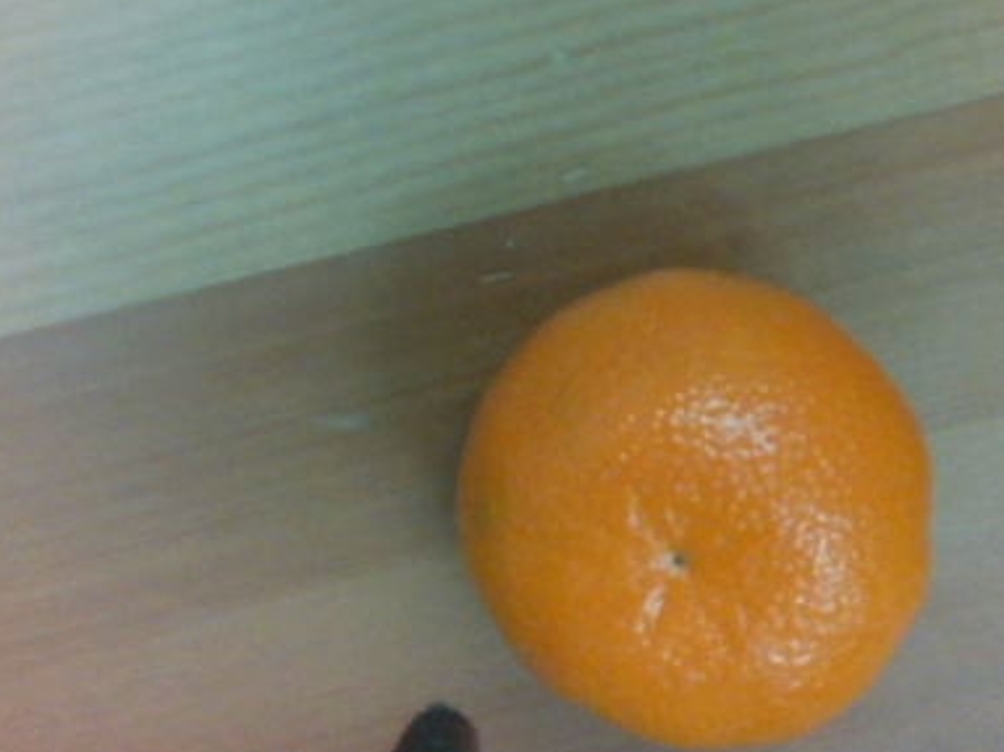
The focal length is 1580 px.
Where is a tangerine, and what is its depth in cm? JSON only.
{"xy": [698, 509], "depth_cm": 15.6}
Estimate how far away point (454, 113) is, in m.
0.19
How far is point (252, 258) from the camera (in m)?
0.19
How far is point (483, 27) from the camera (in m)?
0.19
